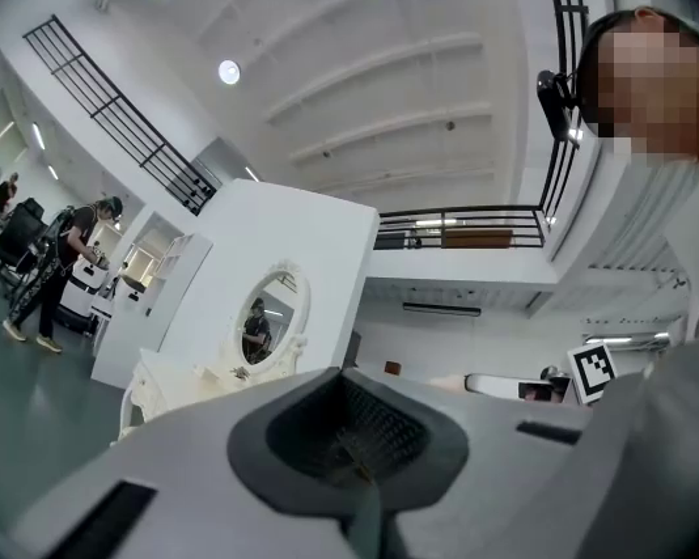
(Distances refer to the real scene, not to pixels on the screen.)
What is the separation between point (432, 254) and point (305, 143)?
493.8 centimetres

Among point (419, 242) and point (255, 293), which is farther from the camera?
point (419, 242)

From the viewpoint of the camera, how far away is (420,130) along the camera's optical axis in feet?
13.192

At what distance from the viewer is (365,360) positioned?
3537 millimetres

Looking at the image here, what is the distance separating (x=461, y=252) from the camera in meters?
2.547

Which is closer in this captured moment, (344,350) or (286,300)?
(344,350)

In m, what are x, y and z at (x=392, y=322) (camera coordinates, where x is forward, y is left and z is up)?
(3.750, -0.825, -0.839)

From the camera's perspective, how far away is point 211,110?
3154 millimetres

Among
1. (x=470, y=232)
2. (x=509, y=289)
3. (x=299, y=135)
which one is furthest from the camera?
(x=299, y=135)

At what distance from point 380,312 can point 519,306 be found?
261.0 centimetres

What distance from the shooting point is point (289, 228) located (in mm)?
1510

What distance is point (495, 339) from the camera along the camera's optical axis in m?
2.877

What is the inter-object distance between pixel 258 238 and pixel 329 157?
4.896m

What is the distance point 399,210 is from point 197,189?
5.983 m

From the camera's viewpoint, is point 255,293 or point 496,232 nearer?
point 255,293

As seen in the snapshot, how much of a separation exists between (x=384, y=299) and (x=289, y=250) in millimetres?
2899

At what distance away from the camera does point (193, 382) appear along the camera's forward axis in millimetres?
766

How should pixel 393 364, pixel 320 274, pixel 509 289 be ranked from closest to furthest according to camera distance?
pixel 320 274, pixel 393 364, pixel 509 289

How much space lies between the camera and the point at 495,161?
4065 millimetres

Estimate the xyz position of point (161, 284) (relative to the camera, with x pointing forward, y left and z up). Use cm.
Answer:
(165.1, 204.9, -7.2)

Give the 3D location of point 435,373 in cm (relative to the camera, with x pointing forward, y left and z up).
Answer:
(298.5, -142.7, -156.6)

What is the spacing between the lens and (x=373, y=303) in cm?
410.0

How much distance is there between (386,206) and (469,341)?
5000 millimetres
